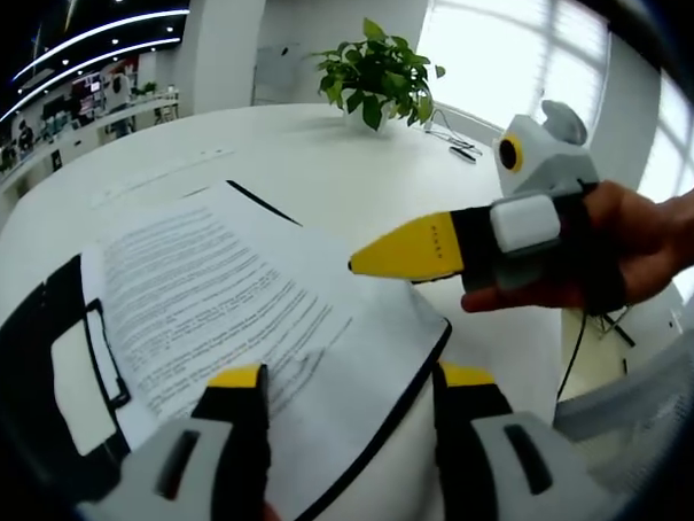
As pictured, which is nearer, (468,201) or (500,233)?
(500,233)

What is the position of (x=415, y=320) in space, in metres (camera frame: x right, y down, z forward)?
(0.049, 0.043, 0.165)

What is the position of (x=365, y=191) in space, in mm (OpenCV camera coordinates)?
(26, -98, 333)

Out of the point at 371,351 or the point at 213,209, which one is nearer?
the point at 371,351

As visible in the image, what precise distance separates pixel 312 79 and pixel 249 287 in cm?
298.4

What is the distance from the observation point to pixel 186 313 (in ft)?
0.444

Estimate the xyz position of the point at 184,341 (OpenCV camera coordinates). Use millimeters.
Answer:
(-102, 51, 121)

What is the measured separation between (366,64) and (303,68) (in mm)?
2483

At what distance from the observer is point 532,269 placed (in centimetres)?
9.2

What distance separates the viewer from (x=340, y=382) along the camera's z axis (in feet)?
0.404

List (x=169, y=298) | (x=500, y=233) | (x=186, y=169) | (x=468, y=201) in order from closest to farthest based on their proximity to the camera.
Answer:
(x=500, y=233), (x=169, y=298), (x=186, y=169), (x=468, y=201)

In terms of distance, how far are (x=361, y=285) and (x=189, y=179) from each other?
297mm

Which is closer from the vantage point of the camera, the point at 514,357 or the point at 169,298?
the point at 169,298

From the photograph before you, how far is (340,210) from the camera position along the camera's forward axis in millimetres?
280

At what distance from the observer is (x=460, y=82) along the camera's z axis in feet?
5.124

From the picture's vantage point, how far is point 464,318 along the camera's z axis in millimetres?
188

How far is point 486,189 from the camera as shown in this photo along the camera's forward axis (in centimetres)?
48.4

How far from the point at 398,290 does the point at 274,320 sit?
9.6 cm

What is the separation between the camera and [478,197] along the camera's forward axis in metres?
0.421

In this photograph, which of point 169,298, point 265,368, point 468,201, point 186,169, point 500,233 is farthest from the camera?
point 468,201

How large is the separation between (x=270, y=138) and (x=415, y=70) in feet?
1.604

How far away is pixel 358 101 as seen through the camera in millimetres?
558

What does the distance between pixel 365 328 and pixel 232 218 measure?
16.8 centimetres
